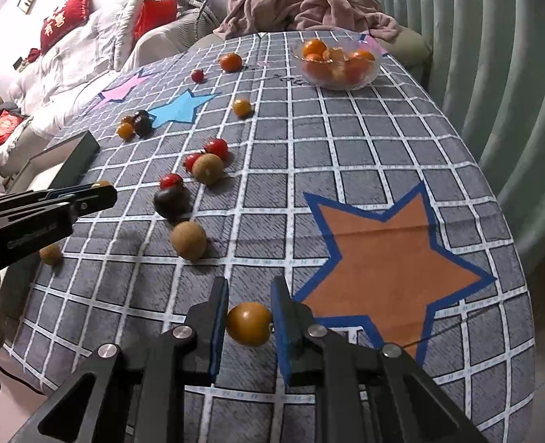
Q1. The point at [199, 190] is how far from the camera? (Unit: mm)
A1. about 211mm

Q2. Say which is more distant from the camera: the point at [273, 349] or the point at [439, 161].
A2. the point at [439, 161]

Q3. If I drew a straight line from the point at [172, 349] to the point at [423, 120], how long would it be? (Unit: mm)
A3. about 304mm

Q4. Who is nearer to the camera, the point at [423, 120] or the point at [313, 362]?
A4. the point at [313, 362]

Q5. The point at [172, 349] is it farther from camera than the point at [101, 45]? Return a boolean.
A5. false

